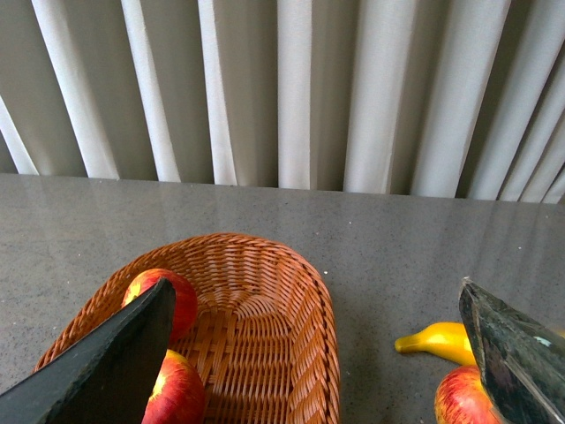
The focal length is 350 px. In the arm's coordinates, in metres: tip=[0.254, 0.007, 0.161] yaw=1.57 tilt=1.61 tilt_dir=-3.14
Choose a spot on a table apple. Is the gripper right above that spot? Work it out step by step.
Table apple: pixel (459, 402)
Spot straight below the gripper: below the picture
Error right in the picture ~ 0.134 m
Error up in the picture ~ 0.093 m
Picture right, in the arm's axes = (cos(yaw), sin(yaw)) = (cos(1.57), sin(1.57)) = (0.001, 1.000)
Picture up, in the arm's axes = (-sin(yaw), cos(yaw)) = (-1.000, 0.001)
Move = error right * picture right + error up * picture up = 0.134 * (0.001, 1.000) + 0.093 * (-1.000, 0.001) = (-0.093, 0.134) m
New position = tip + move = (0.254, 0.007) + (-0.093, 0.134) = (0.161, 0.141) m
Distance to move = sqrt((-0.093)**2 + 0.134**2) = 0.163 m
Lined up (within 0.02 m)? 0.163 >= 0.02, so no
